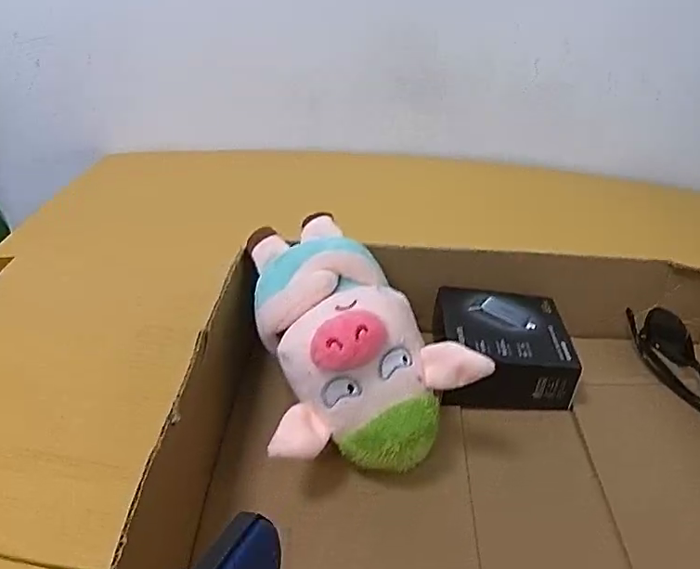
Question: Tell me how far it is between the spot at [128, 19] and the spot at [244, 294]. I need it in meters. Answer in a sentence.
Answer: It comes to 0.704 m.

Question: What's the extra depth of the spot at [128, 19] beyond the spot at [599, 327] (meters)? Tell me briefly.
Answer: Just about 0.387 m.

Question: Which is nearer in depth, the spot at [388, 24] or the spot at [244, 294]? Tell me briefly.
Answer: The spot at [244, 294], it seems.

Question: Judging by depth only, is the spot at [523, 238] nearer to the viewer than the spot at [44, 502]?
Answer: Nope.

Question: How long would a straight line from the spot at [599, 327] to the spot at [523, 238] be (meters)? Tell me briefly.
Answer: About 0.225 m.

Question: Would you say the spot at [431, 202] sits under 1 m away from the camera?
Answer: Yep.

